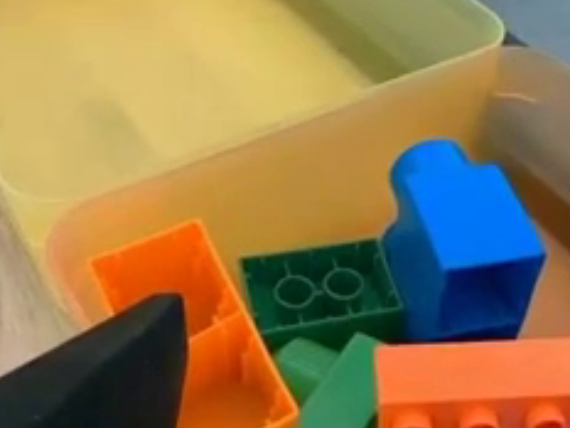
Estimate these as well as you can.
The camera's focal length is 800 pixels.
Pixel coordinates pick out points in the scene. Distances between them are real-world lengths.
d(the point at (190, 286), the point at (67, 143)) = 0.139 meters
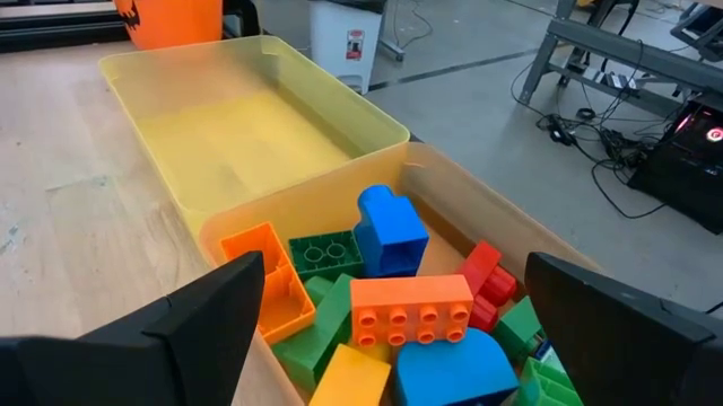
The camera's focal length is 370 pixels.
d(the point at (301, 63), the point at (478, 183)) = 0.246 meters
